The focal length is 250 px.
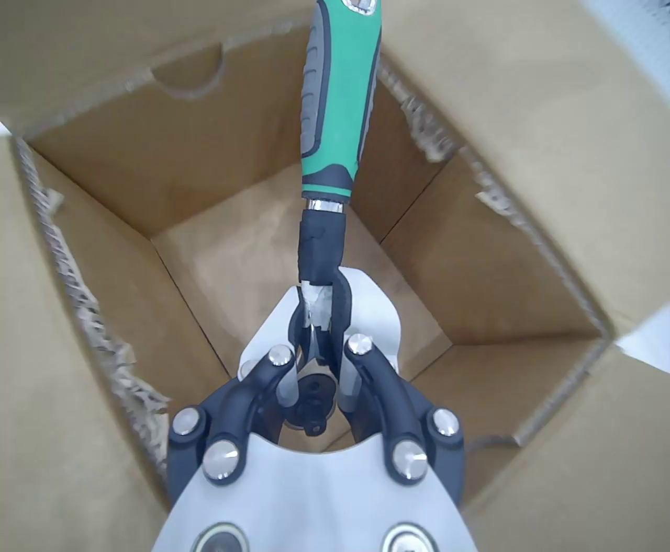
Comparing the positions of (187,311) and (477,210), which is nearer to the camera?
(477,210)

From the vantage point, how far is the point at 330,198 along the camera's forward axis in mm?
111

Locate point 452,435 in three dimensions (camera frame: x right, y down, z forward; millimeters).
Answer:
(33, 44, 66)

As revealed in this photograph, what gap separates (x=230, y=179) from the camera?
0.872 feet

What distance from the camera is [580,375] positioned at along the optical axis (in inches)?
5.24

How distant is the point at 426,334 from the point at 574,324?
0.149 meters

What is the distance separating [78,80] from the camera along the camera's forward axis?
5.07 inches

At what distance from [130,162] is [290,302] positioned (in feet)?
0.586

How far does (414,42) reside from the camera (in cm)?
15.3

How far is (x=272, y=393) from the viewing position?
0.080m

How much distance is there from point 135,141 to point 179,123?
33 mm

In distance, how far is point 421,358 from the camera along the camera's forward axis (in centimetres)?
27.6

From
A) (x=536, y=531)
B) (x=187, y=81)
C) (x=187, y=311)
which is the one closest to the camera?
(x=536, y=531)

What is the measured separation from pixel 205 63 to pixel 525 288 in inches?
10.21

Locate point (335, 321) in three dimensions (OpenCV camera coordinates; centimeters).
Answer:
(0.2, 2.1, 10.6)

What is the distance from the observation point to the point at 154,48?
5.47 inches

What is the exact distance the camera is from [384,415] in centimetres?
6.9

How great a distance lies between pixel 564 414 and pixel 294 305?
0.154 metres

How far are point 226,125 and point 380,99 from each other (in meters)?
0.122

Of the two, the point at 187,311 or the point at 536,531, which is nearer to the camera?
the point at 536,531

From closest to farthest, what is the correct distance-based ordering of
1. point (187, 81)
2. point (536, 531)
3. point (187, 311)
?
point (536, 531), point (187, 81), point (187, 311)

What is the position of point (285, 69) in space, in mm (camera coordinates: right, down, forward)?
(-35, -158, 191)

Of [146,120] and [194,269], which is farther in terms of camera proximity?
[194,269]
